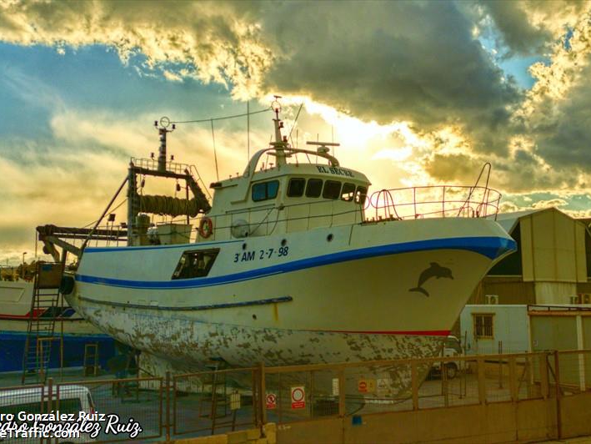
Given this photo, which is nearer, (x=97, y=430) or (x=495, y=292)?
(x=97, y=430)

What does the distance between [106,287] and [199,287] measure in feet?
15.8

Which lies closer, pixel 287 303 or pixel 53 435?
pixel 53 435

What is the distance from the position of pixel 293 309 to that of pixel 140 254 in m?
6.29

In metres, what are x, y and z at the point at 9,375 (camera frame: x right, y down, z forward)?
(-11.41, 6.14, 22.63)

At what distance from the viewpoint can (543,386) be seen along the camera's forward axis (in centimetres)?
1191

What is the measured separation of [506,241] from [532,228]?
21546mm

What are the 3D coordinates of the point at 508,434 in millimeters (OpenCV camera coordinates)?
(4268, 4244, 11411)

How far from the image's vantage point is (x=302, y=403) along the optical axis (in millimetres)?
9524

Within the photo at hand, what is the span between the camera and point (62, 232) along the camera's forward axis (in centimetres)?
2246

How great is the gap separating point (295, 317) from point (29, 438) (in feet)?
19.4

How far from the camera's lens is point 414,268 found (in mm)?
11759

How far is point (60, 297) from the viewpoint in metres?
24.4

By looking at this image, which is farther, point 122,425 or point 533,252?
point 533,252

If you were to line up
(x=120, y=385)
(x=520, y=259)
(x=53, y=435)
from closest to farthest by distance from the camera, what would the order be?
(x=53, y=435), (x=120, y=385), (x=520, y=259)

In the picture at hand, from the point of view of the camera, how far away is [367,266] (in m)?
11.8

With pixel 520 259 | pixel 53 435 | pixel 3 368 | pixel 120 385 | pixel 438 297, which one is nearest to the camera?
pixel 53 435

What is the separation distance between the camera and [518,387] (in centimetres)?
1158

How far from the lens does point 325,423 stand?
964cm

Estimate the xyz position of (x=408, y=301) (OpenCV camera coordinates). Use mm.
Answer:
(2374, 1680, 12024)

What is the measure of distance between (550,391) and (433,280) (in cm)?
347

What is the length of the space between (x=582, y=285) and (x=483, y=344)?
16.8 meters

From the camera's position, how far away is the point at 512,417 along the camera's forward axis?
11474 mm
